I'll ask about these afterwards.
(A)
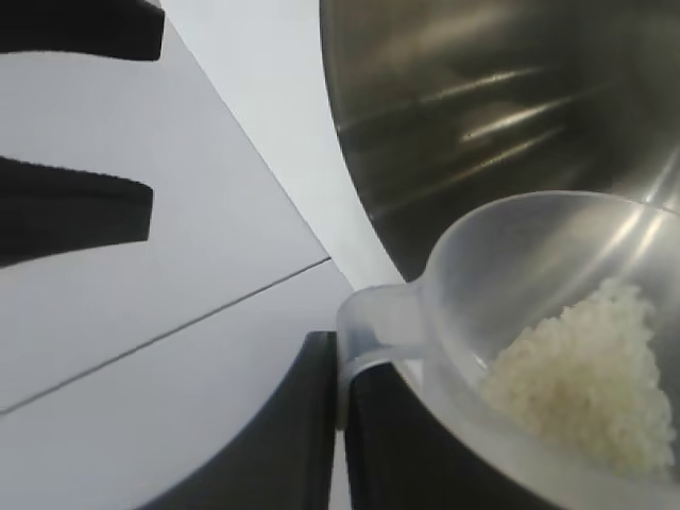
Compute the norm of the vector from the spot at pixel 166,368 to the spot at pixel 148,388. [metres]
0.02 m
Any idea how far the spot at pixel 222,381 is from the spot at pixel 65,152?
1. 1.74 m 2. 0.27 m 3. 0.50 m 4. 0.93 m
2. 0.27 m
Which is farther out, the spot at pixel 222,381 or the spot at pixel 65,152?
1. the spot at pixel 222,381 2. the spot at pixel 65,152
2. the spot at pixel 65,152
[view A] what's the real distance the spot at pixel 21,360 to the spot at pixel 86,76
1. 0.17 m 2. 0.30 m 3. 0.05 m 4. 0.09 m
2. 0.30 m
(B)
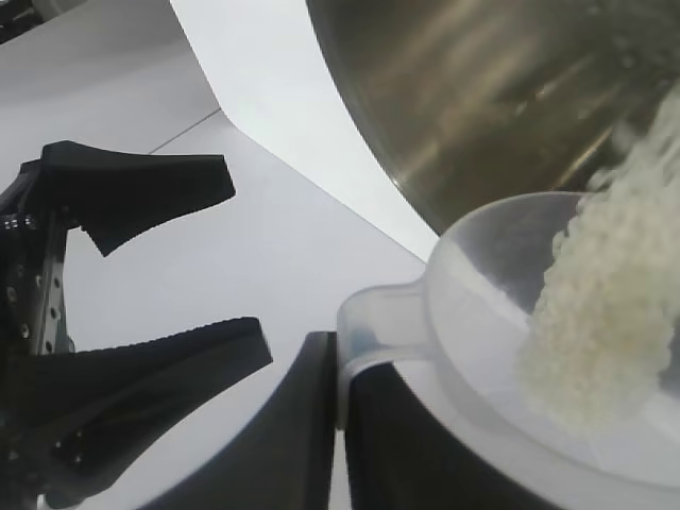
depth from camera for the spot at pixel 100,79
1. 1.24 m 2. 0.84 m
2. 0.84 m
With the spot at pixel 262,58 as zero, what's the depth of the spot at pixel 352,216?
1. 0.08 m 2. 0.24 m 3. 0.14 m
1. 0.08 m
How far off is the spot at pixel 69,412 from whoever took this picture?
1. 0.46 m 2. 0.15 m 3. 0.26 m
2. 0.15 m
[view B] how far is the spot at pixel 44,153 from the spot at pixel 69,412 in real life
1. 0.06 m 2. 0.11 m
2. 0.11 m
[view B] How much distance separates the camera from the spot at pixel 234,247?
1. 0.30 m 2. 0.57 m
2. 0.57 m
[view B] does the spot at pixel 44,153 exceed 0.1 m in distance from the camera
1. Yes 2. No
1. Yes
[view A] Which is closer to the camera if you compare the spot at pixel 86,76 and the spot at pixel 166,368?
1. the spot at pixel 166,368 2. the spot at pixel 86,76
1. the spot at pixel 166,368
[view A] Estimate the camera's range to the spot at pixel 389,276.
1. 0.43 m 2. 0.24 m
1. 0.43 m
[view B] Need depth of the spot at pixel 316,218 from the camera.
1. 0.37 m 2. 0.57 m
2. 0.57 m
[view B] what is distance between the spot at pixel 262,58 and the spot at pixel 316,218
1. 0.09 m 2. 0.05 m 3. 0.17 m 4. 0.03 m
3. 0.17 m
